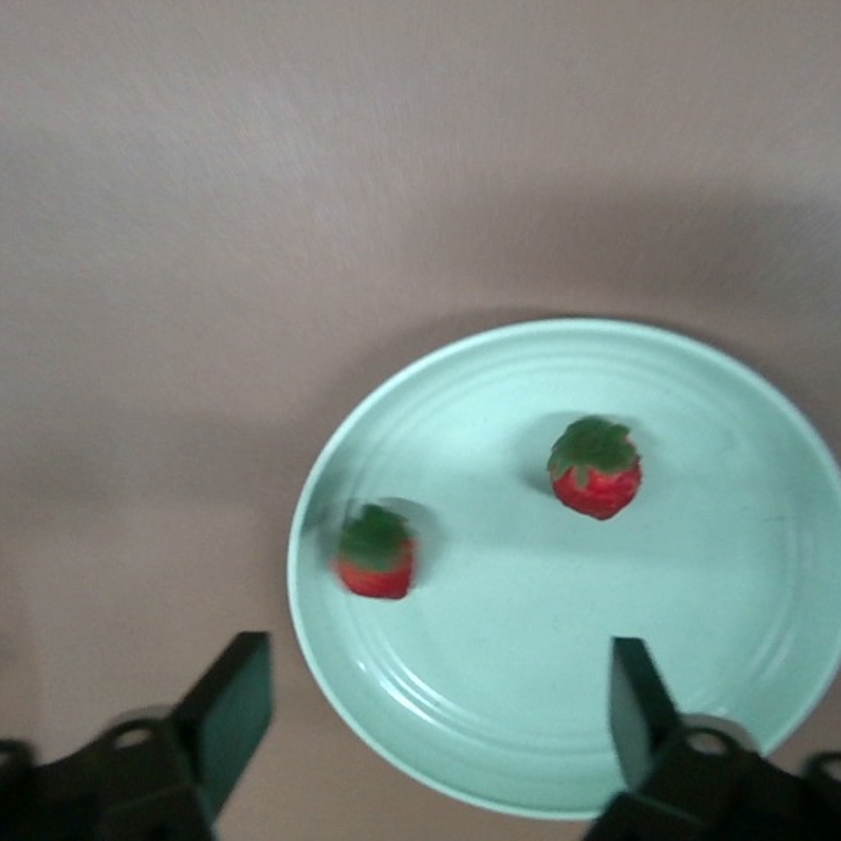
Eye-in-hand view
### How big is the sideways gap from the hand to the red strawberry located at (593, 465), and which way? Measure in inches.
right 1.8 in

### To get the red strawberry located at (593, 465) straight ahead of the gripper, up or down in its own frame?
up

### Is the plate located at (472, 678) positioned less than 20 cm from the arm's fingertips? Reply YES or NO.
YES

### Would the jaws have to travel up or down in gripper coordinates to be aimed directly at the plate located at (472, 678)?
down

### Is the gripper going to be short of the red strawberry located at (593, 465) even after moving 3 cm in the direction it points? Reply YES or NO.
YES

